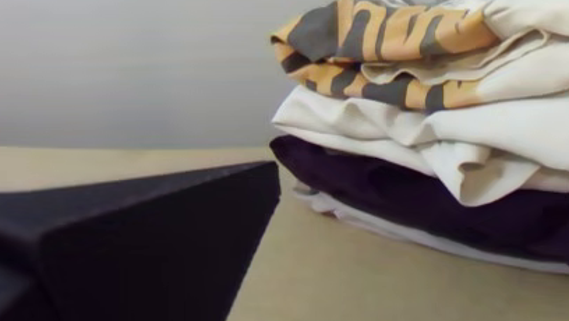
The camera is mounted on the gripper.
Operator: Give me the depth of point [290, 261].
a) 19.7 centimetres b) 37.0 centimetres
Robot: b
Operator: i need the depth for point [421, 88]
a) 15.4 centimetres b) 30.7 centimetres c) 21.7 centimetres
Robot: b
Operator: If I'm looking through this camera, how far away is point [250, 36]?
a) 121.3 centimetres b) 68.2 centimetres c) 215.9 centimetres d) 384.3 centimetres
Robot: b
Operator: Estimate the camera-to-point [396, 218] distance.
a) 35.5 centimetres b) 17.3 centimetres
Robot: a
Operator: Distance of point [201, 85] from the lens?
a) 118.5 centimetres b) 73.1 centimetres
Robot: b
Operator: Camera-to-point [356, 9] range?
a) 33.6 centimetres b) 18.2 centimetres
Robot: a
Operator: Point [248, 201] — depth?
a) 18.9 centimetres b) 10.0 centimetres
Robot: b
